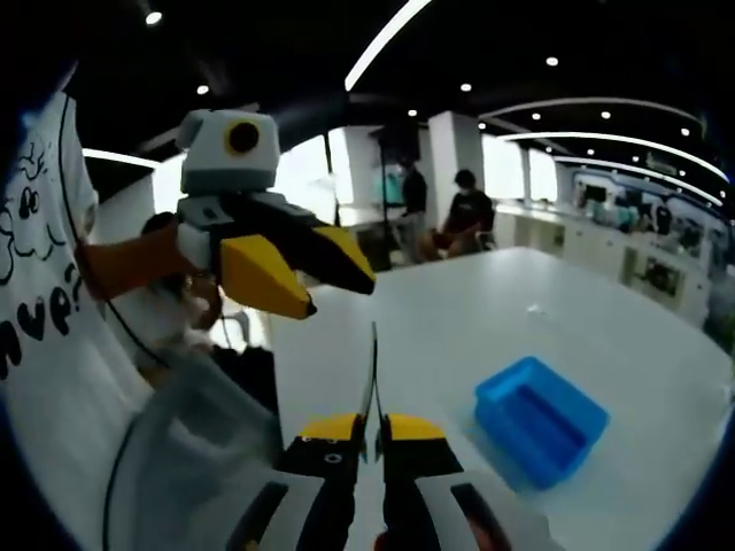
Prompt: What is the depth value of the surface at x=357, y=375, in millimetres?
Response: Estimated at 384 millimetres.

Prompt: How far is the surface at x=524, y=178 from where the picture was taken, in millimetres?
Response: Depth: 4085 millimetres.

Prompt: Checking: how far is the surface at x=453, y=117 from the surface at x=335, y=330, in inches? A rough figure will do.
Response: Straight line: 143 inches.

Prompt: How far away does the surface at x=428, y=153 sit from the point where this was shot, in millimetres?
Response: I'd estimate 3655 millimetres.

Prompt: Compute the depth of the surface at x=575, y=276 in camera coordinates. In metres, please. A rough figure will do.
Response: It's roughly 0.66 metres from the lens.

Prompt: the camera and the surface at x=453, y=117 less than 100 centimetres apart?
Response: No

